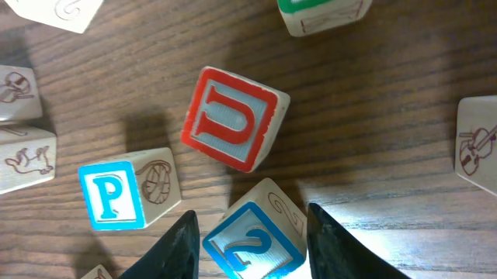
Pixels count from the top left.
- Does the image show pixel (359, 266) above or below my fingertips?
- Below
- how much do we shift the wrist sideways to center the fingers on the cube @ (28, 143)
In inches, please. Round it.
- Left by 5in
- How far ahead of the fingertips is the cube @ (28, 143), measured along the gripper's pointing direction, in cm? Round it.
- About 5cm
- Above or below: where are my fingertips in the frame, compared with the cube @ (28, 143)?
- Below
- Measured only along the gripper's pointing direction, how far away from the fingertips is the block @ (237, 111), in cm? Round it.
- About 1cm
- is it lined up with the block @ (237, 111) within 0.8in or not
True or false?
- False
